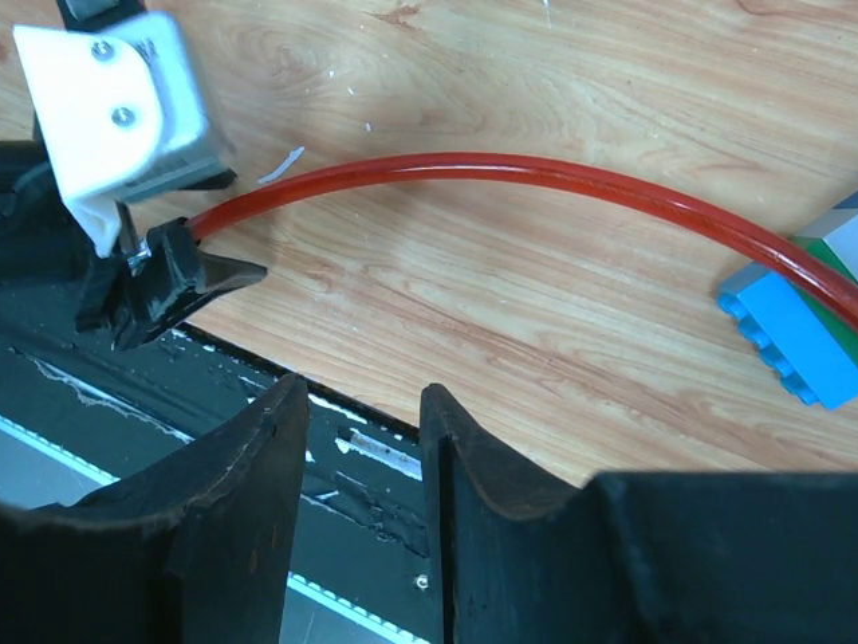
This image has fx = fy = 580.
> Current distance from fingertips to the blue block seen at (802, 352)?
Around 20.6 cm, I'd say.
